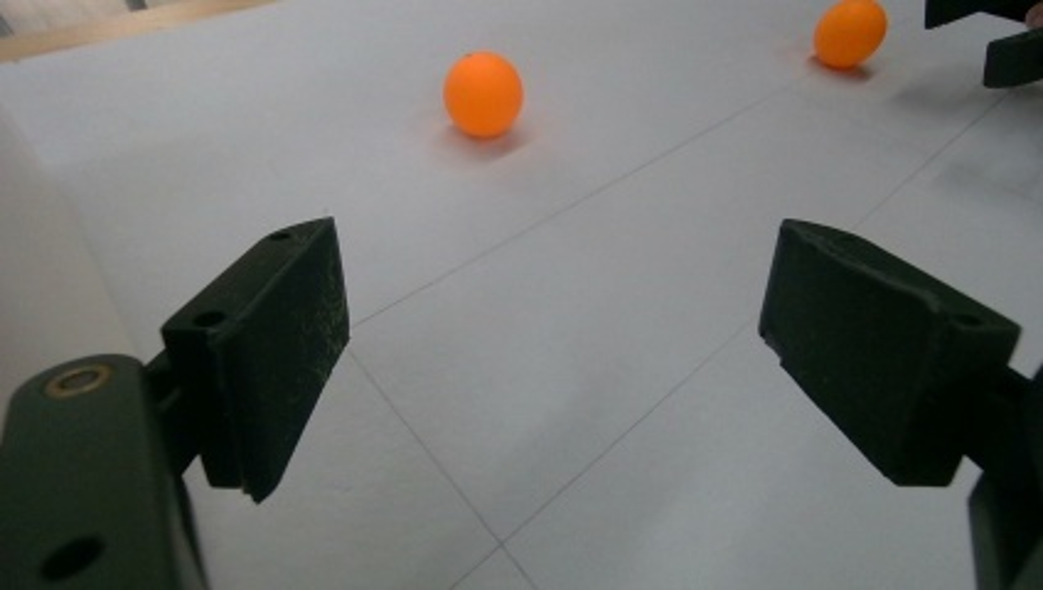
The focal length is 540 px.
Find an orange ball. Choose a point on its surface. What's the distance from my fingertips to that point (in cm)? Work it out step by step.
Where the fingertips would meet: at (544, 272), depth ≈ 10.8 cm
Orange ball: at (483, 92), depth ≈ 25.2 cm
Ahead = object depth - fingertip depth = 25.2 - 10.8 = 14.4 cm
Right of the fingertips ≈ -2.3 cm
Down from the fingertips ≈ -9.2 cm
Straight-line distance = √(ahead² + right² + down²) = √(14.4² + (-2.3)² + (-9.2)²) = 17.2 cm
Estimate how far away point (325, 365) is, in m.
0.094
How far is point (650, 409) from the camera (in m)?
0.176
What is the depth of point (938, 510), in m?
0.158
